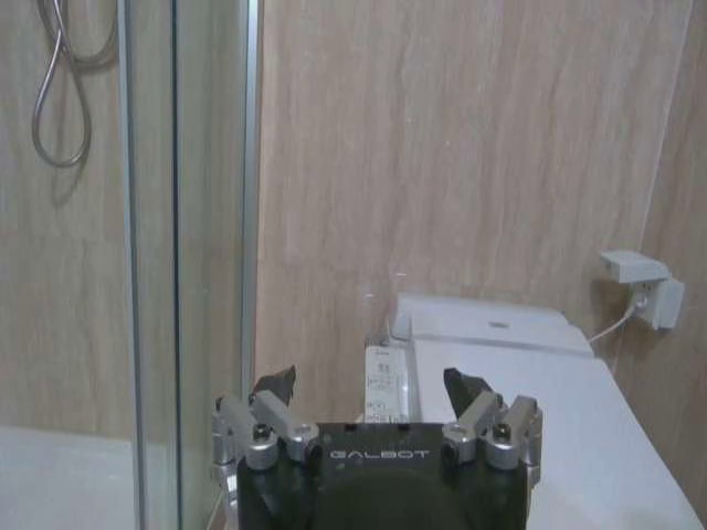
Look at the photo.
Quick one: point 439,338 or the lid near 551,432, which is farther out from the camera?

I think point 439,338.

